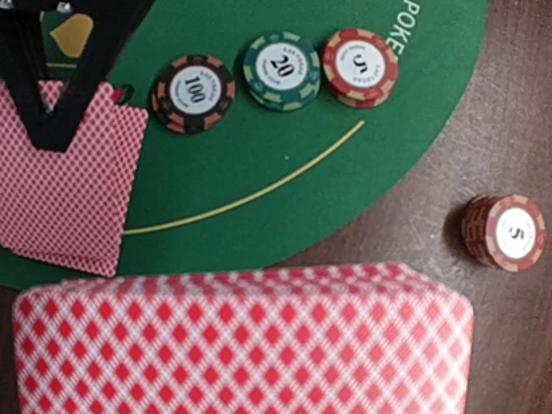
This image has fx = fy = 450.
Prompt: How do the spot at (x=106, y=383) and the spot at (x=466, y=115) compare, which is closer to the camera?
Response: the spot at (x=106, y=383)

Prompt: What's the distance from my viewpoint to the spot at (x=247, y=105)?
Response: 23.6cm

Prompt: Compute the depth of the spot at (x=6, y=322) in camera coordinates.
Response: 22.4cm

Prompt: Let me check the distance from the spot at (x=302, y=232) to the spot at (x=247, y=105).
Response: 7.3cm

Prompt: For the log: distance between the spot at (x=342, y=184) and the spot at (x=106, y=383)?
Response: 19.6cm

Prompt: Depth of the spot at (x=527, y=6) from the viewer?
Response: 25.4cm

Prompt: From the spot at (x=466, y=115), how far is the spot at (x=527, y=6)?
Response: 10.2cm

